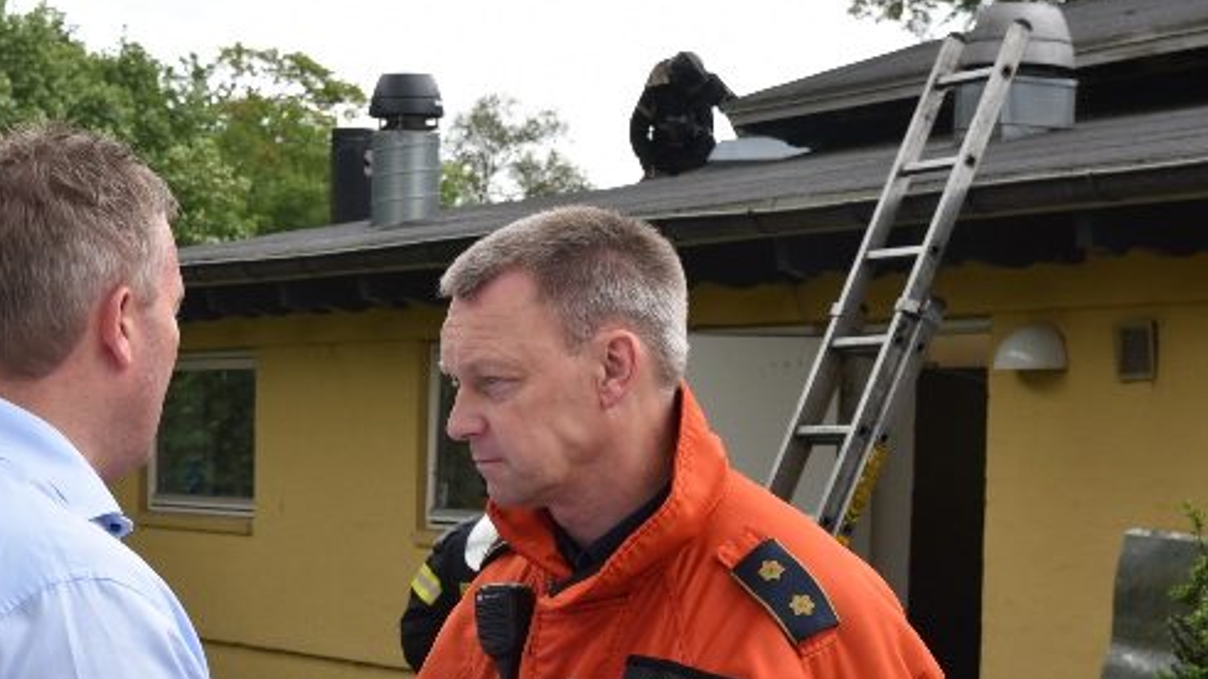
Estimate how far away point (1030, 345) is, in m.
7.90
